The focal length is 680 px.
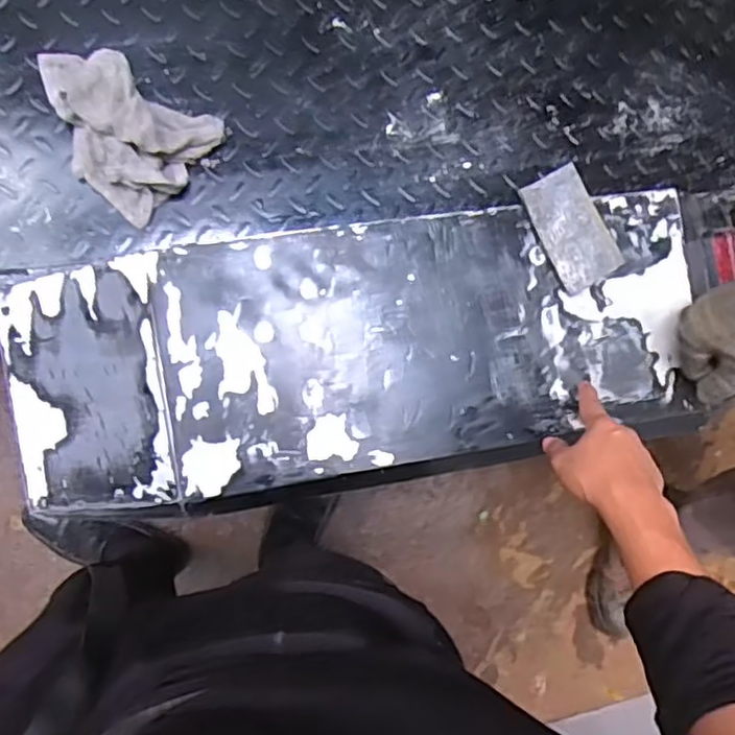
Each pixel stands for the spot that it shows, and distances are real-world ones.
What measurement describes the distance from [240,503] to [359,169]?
38.5cm

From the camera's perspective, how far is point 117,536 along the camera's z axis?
45.00 inches

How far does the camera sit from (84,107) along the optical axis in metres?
0.678

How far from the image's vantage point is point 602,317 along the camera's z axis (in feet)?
2.247

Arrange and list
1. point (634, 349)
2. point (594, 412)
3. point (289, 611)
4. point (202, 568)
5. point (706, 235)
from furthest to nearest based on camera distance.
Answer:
point (202, 568) > point (706, 235) > point (634, 349) > point (594, 412) > point (289, 611)

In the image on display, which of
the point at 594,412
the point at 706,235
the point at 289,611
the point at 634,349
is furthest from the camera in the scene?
the point at 706,235

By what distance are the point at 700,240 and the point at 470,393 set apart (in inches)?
12.84

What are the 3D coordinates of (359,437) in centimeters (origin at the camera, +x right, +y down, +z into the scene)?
(-0.7, 6.7, 64.3)

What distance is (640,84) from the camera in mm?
813

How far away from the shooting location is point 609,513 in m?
0.514

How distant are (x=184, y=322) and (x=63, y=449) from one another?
19.8 cm

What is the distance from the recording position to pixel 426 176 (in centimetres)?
77.0

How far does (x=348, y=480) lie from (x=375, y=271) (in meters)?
0.202

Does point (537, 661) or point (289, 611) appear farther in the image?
point (537, 661)

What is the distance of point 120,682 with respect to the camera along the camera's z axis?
0.369m

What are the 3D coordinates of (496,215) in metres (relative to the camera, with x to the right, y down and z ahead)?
(0.127, -0.150, 0.672)

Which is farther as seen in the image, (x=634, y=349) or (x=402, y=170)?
(x=402, y=170)

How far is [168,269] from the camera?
2.016 ft

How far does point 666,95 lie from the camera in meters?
0.819

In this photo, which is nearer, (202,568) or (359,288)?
(359,288)

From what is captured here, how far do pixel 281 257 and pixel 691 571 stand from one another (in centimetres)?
42.0

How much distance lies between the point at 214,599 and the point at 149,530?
2.632ft

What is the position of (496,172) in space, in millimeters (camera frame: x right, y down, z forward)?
(148, -224, 782)
